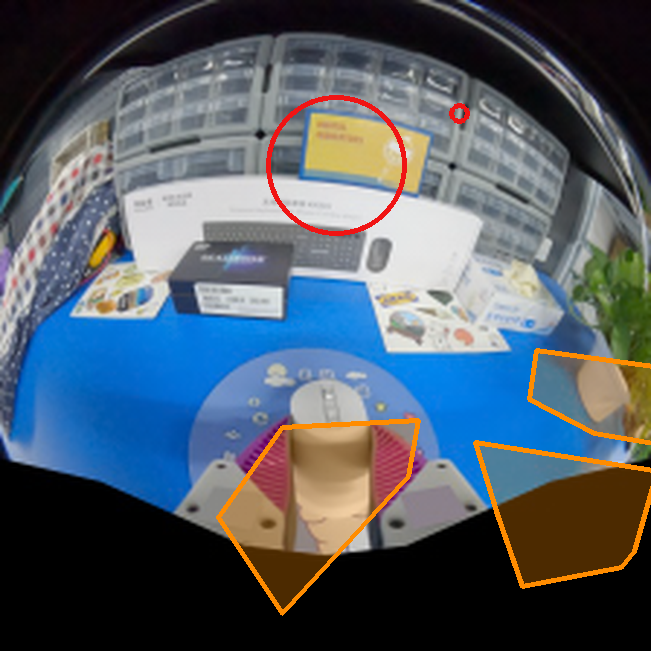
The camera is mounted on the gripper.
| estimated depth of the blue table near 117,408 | 18 cm. |
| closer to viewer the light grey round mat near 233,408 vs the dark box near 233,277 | The light grey round mat. |
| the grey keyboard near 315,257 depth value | 34 cm. |
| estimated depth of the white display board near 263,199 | 28 cm. |
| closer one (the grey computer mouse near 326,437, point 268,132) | The grey computer mouse near 326,437. |
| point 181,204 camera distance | 27 cm. |
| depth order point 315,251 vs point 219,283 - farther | Point 315,251. |
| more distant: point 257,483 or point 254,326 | Point 254,326. |
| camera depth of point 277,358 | 25 cm. |
